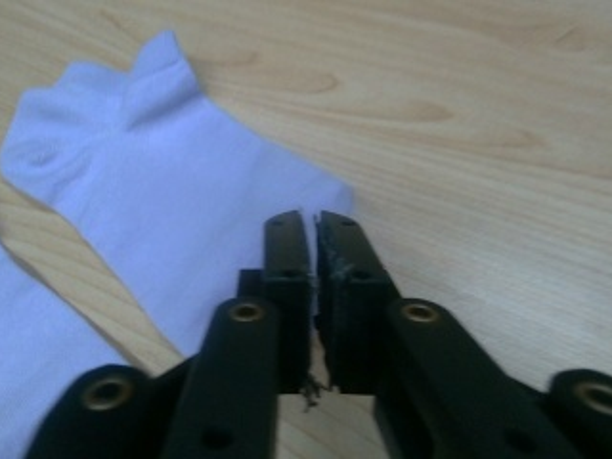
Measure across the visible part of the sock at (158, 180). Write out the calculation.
True size ≈ 8.1 cm
Endpoints: (94, 246), (225, 113)
Size in pixels = sqrt((225 - 94)^2 + (246 - 113)^2) = 187 px
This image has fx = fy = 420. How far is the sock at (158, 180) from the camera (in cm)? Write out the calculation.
Depth = focal length * true size / size in pixels = 420 * 8.1 / 187 = 18.2 cm
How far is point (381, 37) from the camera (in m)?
0.199
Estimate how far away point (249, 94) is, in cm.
19.3
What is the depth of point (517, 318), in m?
0.140
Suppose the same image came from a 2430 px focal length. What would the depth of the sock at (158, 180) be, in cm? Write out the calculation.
Depth = focal length * true size / size in pixels = 2430 * 8.1 / 187 = 105.3 cm
